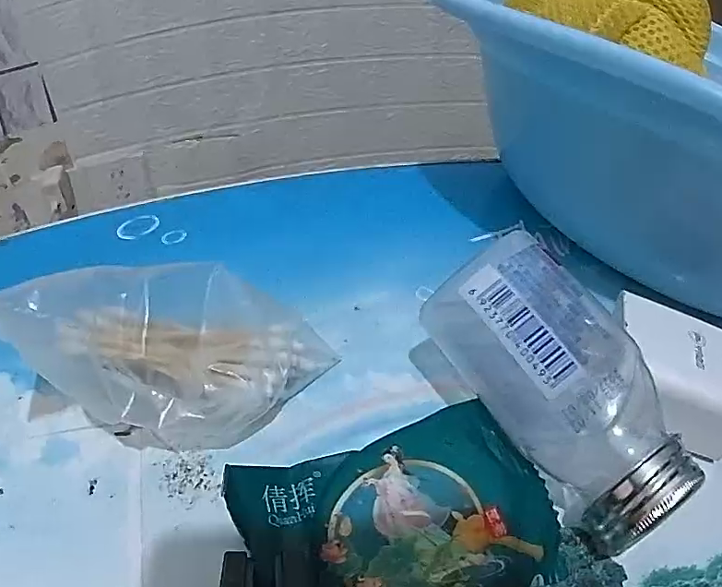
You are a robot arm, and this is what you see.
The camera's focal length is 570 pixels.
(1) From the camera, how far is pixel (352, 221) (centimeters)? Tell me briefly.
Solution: Looking through the camera, pixel (352, 221) is about 23.9 cm away.
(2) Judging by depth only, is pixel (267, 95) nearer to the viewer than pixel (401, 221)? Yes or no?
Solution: no
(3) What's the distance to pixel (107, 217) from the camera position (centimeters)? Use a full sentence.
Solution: As far as I can tell, pixel (107, 217) is 25.1 cm from the camera.
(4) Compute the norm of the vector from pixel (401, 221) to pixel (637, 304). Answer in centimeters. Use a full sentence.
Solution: A straight line from pixel (401, 221) to pixel (637, 304) would be 10.8 cm long.
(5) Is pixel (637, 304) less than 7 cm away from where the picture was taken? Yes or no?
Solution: no
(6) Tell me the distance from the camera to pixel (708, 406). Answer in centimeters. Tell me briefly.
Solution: The depth of pixel (708, 406) is 13.5 cm.
